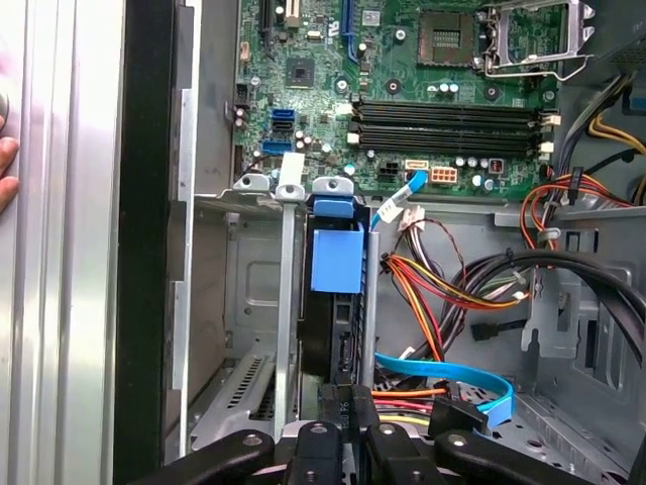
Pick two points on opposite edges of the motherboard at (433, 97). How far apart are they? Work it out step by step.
Actual span: about 24.0 cm
Edge pixels: (237, 91), (555, 101)
Apparent span = sqrt((555 - 237)^2 + (101 - 91)^2) = 318 px
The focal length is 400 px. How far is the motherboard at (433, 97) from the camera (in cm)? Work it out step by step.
Depth = focal length * actual span / apparent span = 400 * 24.0 / 318 = 30.2 cm
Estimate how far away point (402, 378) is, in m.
0.257
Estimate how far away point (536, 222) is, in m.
0.290
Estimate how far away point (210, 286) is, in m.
0.278
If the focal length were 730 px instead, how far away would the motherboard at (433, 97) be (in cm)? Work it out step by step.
Depth = focal length * actual span / apparent span = 730 * 24.0 / 318 = 55.1 cm
